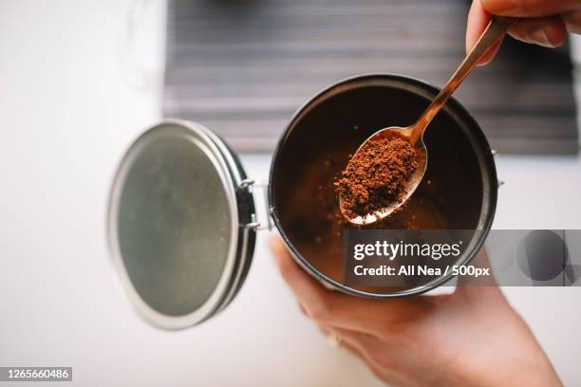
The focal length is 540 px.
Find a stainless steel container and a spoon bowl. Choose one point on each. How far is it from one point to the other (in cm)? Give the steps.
Stainless steel container: at (219, 214), depth ≈ 26.5 cm
Spoon bowl: at (410, 180), depth ≈ 25.4 cm
Gap across the image ≈ 9.2 cm
Depth gap = 26.5 − 25.4 = 1.1 cm
Total distance = √(gap across the image² + depth gap²) = √(9.2² + 1.1²) = 9.3 cm
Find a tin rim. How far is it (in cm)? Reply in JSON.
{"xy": [456, 115], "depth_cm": 25.2}
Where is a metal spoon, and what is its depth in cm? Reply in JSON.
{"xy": [428, 117], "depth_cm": 24.6}
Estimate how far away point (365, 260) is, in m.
0.272
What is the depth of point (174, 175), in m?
0.283
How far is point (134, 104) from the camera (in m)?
0.373
